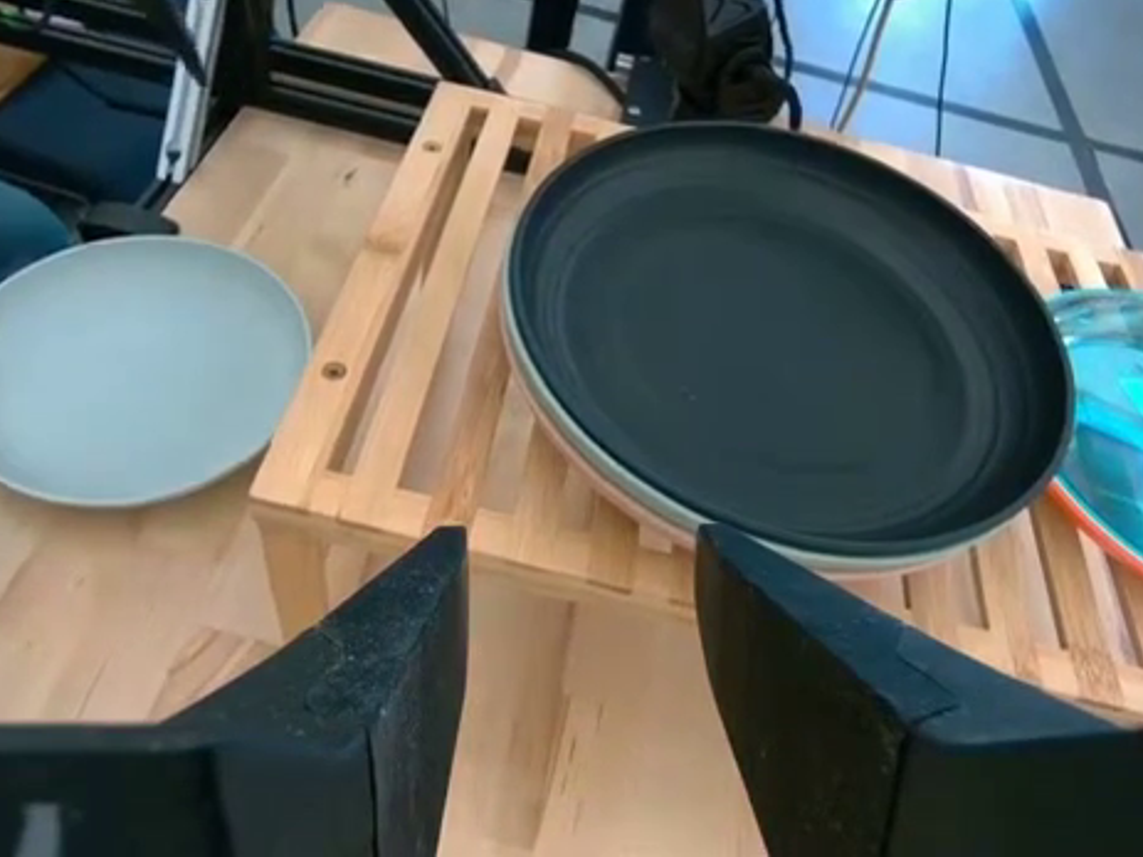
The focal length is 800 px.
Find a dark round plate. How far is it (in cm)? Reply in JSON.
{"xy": [786, 334], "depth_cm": 29.1}
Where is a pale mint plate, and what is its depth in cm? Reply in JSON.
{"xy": [122, 364], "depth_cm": 47.2}
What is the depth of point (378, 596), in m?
0.082
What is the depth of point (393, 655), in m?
0.069
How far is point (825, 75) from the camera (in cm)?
245.7
